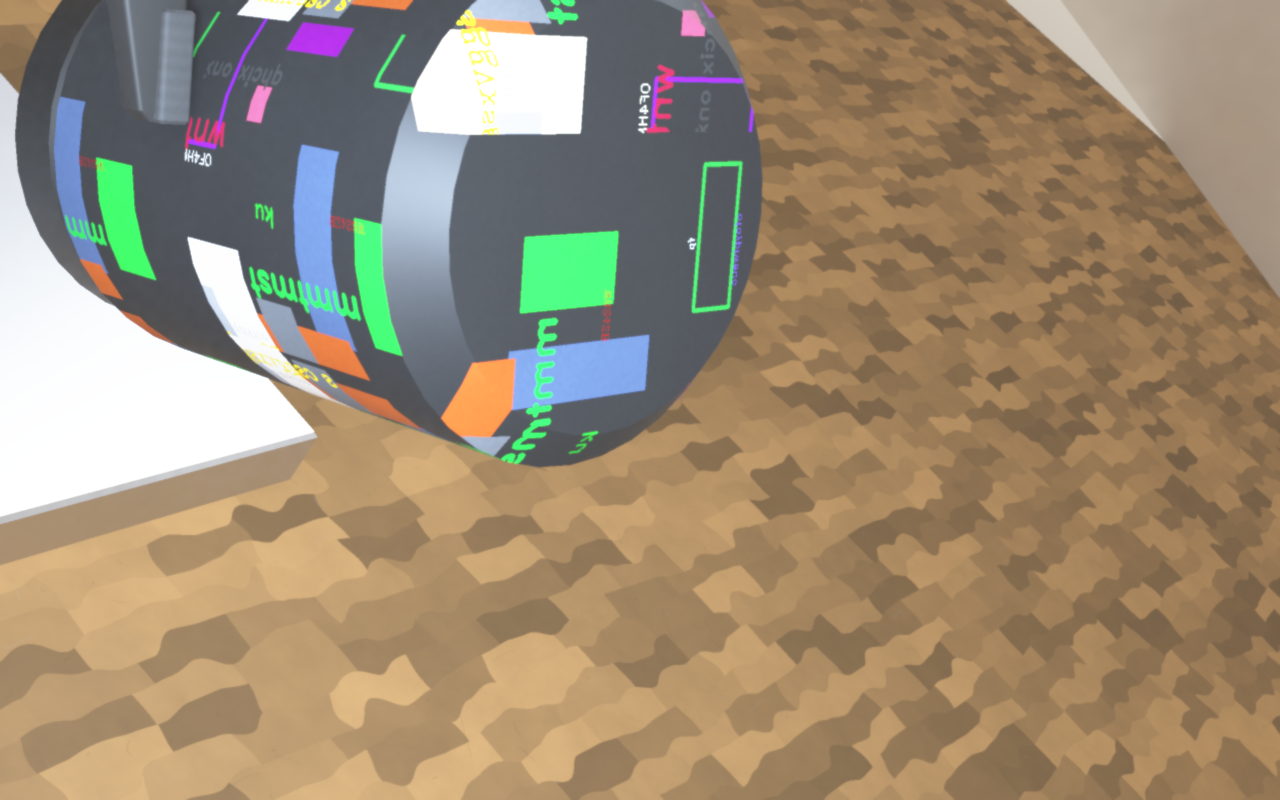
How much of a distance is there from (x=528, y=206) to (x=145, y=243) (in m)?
0.068

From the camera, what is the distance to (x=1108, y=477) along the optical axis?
297.1 centimetres

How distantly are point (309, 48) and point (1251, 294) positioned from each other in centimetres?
422.5

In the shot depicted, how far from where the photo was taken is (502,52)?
9.28 inches

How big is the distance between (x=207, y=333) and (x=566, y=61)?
0.251ft

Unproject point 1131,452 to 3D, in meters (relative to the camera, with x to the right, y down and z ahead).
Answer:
(0.820, 0.088, 3.105)

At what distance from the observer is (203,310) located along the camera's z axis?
27.6cm

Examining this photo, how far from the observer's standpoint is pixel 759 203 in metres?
0.276

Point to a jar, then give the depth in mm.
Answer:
[417, 204], 233 mm

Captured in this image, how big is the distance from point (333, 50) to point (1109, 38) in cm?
514.7

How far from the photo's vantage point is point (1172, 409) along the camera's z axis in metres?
3.371

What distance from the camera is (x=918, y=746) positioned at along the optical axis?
6.867 feet

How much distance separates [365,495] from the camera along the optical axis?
1863 mm

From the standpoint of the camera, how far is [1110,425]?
314.1 cm

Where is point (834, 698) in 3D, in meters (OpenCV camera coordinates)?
(0.216, 0.332, 2.069)

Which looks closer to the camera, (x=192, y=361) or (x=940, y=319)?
(x=192, y=361)

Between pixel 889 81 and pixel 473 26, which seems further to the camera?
pixel 889 81

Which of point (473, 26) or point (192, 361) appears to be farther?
point (192, 361)
